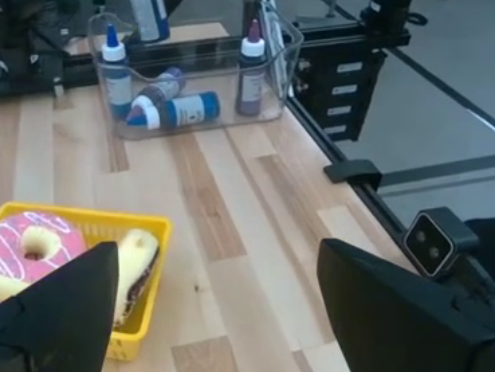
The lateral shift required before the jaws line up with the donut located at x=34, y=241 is 13 cm left.
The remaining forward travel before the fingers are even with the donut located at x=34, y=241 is 21 cm.
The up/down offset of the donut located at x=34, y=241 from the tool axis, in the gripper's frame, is 11 cm down.
